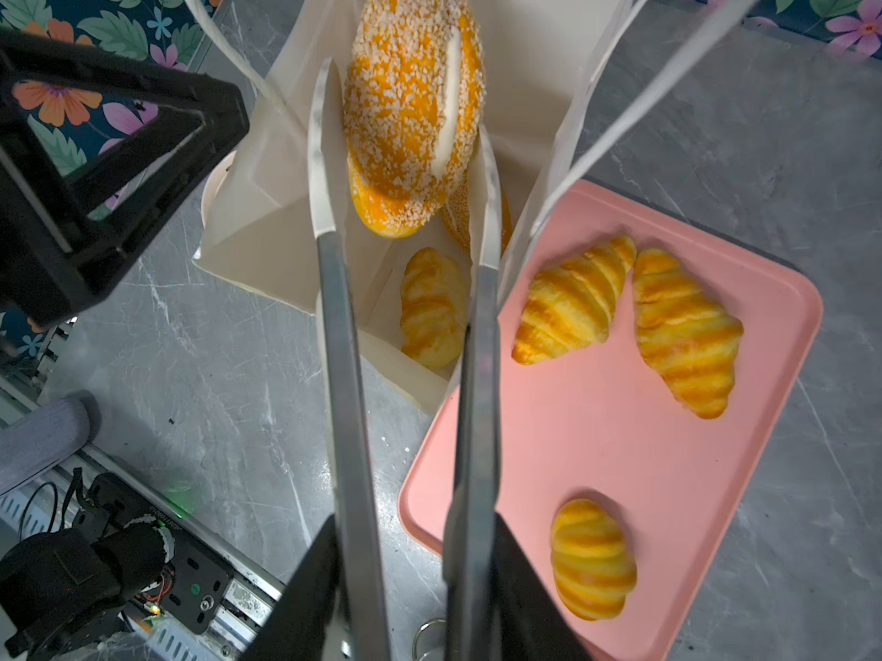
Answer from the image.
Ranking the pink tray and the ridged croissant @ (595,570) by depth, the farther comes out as the pink tray.
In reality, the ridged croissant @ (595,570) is 64 mm wide.
